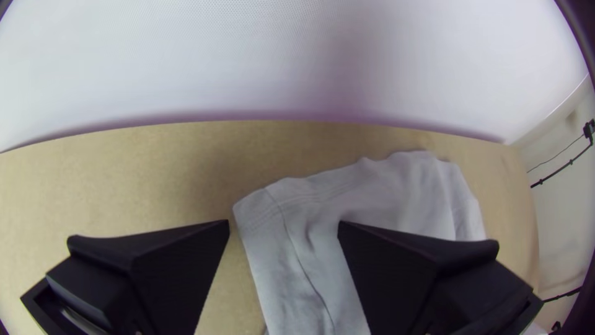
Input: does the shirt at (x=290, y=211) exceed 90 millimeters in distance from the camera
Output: Yes.
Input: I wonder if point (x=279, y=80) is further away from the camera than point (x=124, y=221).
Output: Yes.
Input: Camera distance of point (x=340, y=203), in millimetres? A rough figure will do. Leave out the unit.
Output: 130
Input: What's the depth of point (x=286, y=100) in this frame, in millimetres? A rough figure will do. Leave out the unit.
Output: 155
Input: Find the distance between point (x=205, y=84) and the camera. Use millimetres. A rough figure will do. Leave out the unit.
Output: 124
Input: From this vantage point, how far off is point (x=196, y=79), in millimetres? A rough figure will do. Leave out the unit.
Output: 118
